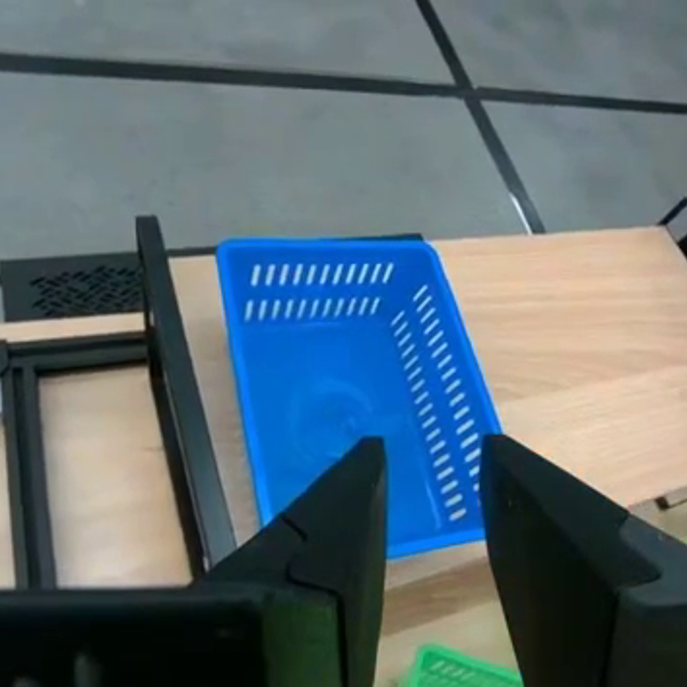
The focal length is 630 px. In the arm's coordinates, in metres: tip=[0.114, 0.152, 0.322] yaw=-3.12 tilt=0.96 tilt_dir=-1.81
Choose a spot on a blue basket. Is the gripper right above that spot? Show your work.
Blue basket: pixel (354, 361)
Spot straight below the gripper: (200, 671)
Gap right in the image ≈ 0.042 m
Gap up in the image ≈ 0.134 m
Image right, in the arm's axes = (cos(yaw), sin(yaw)) = (cos(-3.12), sin(-3.12)) = (-1.000, -0.022)
Image up, in the arm's axes = (-sin(yaw), cos(yaw)) = (0.022, -1.000)
Move = gap right · image right + gap up · image up = 0.042 · (-1.000, -0.022) + 0.134 · (0.022, -1.000) = (-0.039, -0.135) m
New position = tip + move = (0.114, 0.152) + (-0.039, -0.135) = (0.075, 0.017) m
Length of the move = √((-0.039)² + (-0.135)²) = 0.141 m
Lined up (within 0.02 m)? 0.141 ≥ 0.02, so no
